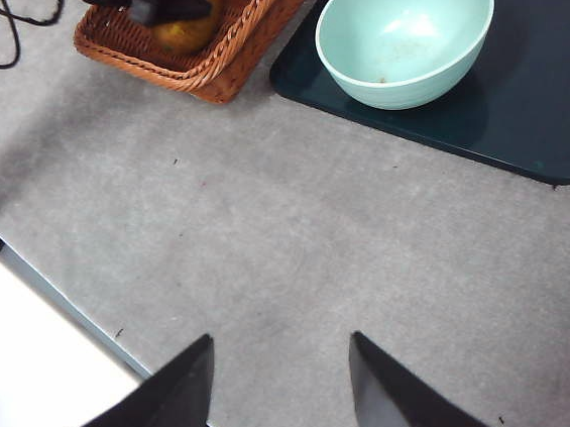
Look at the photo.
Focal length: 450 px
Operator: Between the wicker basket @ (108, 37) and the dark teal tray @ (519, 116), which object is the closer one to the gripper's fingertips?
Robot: The dark teal tray
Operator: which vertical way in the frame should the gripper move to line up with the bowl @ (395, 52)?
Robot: Up
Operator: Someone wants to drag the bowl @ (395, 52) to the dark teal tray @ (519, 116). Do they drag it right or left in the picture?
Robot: Right
